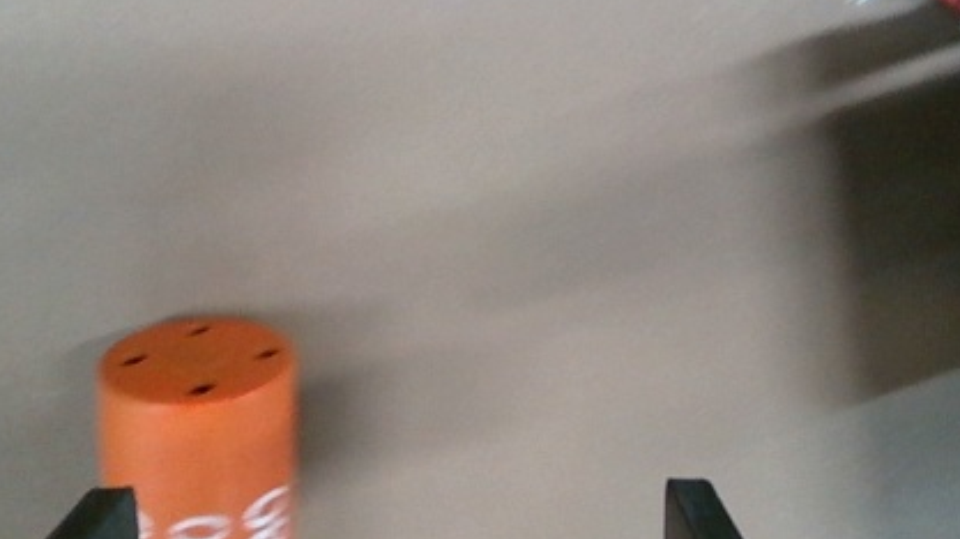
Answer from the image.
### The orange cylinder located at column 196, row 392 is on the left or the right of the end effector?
left

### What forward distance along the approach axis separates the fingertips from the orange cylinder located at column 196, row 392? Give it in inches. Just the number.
1.6

